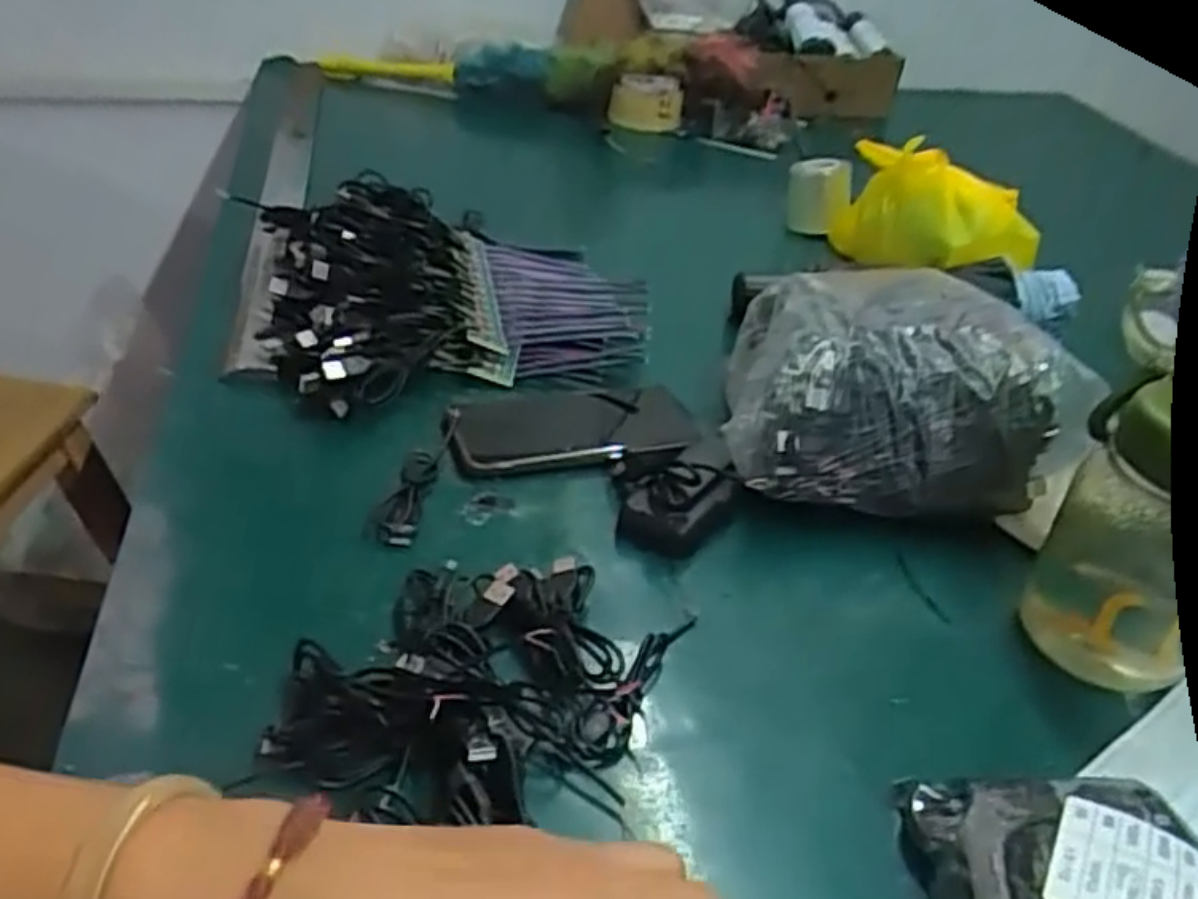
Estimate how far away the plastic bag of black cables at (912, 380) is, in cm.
62.6
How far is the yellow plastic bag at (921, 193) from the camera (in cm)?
85.0
